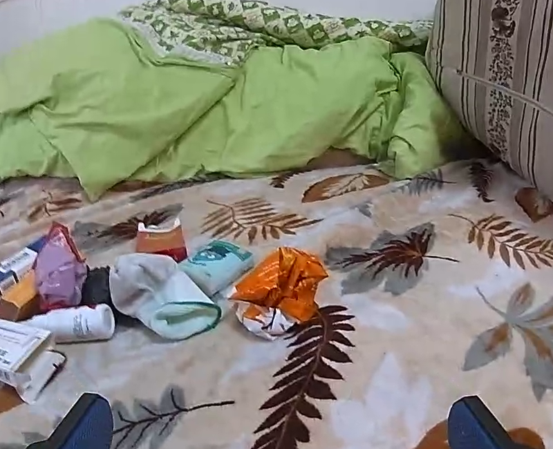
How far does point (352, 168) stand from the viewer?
78.7 centimetres

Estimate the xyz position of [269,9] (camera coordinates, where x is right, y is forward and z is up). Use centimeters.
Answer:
(-1.7, 88.7, 49.7)

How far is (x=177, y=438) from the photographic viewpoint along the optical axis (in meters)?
0.24

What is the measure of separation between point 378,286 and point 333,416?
6.87 inches

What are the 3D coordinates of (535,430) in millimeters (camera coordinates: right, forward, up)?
(175, 221, -133)

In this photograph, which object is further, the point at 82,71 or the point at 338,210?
the point at 82,71

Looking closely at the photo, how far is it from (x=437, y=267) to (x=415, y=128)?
352 mm

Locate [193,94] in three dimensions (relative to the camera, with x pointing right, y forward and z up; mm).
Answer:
(-149, 739, 239)

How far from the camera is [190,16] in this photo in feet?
2.91

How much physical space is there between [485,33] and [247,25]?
515 millimetres

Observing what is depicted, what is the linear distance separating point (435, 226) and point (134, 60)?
2.039 ft

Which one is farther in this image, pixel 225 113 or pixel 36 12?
pixel 36 12

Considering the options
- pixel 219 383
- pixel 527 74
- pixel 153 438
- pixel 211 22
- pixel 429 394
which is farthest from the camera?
pixel 211 22

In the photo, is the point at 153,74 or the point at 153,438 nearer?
the point at 153,438

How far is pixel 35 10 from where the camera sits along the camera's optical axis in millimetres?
893

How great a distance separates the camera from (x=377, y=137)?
31.80 inches

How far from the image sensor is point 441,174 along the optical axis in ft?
2.22

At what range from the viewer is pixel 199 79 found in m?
0.75

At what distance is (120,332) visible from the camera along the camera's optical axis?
350 millimetres

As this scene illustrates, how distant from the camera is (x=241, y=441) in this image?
23.6 cm

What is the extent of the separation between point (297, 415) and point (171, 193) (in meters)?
0.49

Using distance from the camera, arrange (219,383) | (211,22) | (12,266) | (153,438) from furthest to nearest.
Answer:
(211,22) → (12,266) → (219,383) → (153,438)

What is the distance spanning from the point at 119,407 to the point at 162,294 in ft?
0.37
